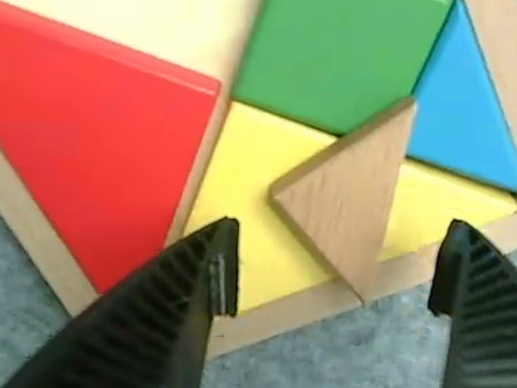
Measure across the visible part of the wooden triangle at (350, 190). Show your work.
Actual size ≈ 2.3 cm
Endpoints: (283, 175), (393, 200)
Size in pixels = √((393 − 283)² + (200 − 175)²) = 113 px
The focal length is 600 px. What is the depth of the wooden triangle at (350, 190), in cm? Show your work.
Distance = focal length × actual size ÷ size in pixels = 600 × 2.3 ÷ 113 = 12.2 cm
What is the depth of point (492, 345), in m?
0.088
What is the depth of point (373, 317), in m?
0.157
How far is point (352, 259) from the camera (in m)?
0.130
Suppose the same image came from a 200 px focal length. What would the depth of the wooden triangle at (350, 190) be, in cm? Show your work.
Distance = focal length × actual size ÷ size in pixels = 200 × 2.3 ÷ 113 = 4.1 cm
